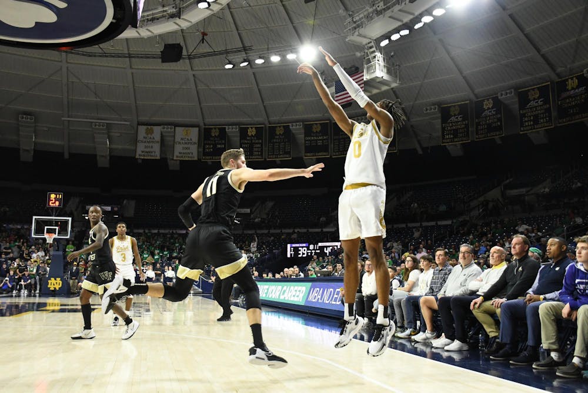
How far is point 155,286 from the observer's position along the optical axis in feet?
17.5

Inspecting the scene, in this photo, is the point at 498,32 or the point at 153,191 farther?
the point at 153,191

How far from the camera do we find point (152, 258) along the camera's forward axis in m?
27.7

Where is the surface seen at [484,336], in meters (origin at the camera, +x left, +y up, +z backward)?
(-2.75, -2.02, -7.05)

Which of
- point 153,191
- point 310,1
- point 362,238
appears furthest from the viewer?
point 153,191

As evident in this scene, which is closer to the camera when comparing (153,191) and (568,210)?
(568,210)

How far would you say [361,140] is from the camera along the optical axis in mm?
5176

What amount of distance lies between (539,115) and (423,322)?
1679 cm

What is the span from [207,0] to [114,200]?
2043cm

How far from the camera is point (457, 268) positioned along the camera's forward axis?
24.6 feet

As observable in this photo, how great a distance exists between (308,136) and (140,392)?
23273 mm

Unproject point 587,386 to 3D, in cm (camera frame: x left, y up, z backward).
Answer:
(-264, -171, -440)

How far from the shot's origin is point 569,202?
21.7 m

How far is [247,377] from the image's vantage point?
14.8ft

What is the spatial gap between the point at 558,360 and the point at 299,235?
1047 inches

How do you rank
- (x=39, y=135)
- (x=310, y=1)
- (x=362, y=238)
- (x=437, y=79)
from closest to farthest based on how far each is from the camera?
(x=362, y=238) → (x=310, y=1) → (x=437, y=79) → (x=39, y=135)

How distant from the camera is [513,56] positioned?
21.5m

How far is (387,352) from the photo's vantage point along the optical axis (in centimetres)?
607

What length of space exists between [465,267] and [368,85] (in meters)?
15.9

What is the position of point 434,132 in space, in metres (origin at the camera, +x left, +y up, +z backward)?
(-7.95, 3.58, -27.53)

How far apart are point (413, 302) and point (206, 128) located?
71.7ft

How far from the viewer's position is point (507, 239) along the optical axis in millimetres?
18953

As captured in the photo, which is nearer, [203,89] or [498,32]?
[498,32]
